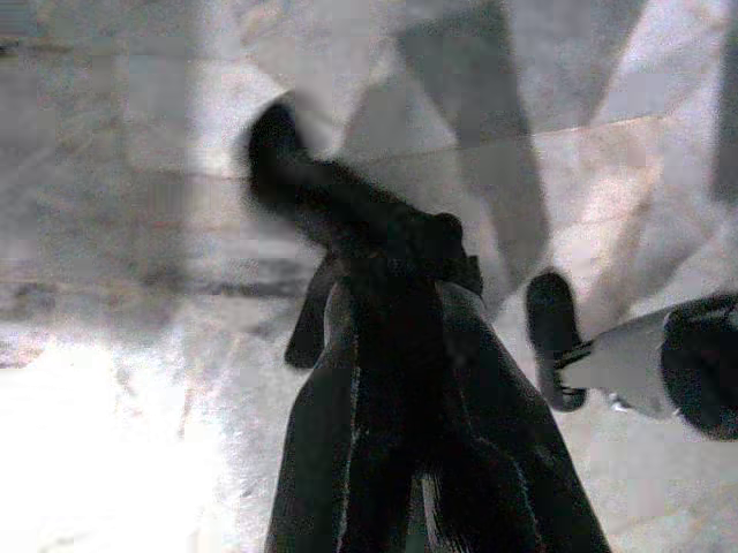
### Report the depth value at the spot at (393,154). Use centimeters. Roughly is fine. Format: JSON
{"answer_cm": 62}

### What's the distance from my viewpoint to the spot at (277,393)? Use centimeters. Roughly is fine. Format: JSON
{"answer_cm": 63}

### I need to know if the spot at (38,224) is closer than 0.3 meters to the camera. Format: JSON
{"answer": false}

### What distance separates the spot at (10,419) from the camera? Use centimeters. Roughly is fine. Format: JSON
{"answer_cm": 62}

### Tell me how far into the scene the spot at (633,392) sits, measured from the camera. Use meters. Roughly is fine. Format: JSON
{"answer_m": 0.41}

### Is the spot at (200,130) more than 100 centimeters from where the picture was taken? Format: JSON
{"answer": false}

